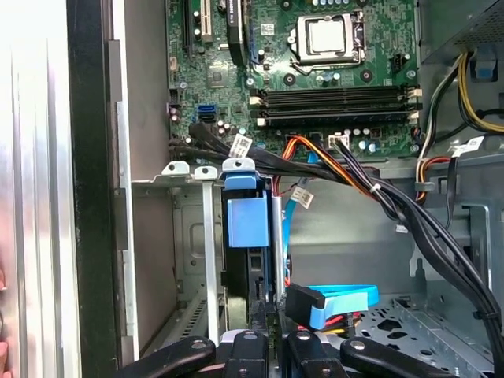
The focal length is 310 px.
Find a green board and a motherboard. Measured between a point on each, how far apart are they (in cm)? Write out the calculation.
Green board: at (389, 19), depth ≈ 30.2 cm
Motherboard: at (268, 71), depth ≈ 30.6 cm
Offset in the image plane ≈ 12.9 cm
Depth offset = 30.6 - 30.2 = 0.4 cm
Straight-line distance = √(offset in the image plane² + depth offset²) = √(12.9² + 0.4²) = 12.9 cm
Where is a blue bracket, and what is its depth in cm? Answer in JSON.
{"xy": [343, 298], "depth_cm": 12.7}
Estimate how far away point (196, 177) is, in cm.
16.7
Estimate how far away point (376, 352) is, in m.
0.101
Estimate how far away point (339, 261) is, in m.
0.322
